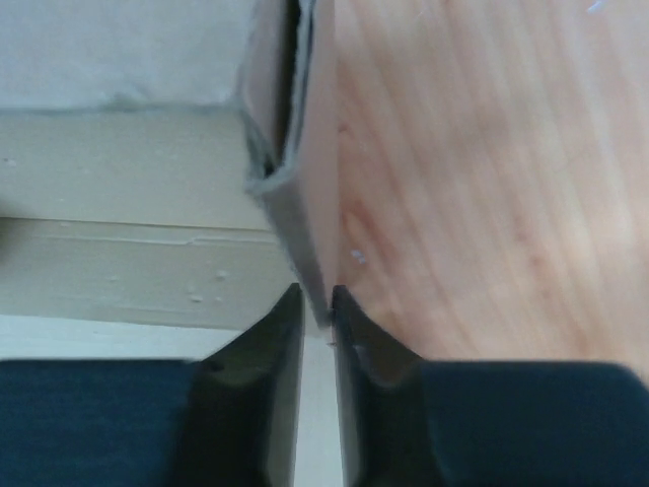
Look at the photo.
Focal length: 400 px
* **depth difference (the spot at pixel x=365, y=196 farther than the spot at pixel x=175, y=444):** 186 mm.
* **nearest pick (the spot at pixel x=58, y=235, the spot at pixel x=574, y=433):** The spot at pixel x=574, y=433.
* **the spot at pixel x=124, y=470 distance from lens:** 29 mm.
